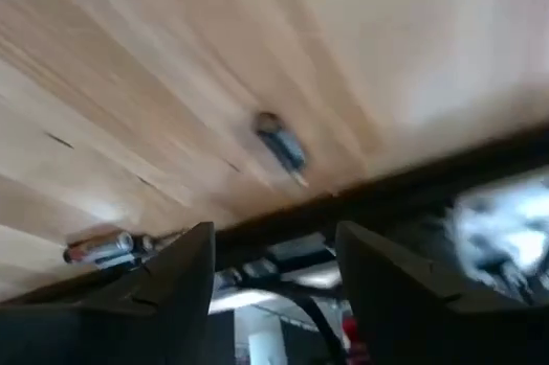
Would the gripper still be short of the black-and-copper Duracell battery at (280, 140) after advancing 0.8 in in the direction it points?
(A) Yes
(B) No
(A)
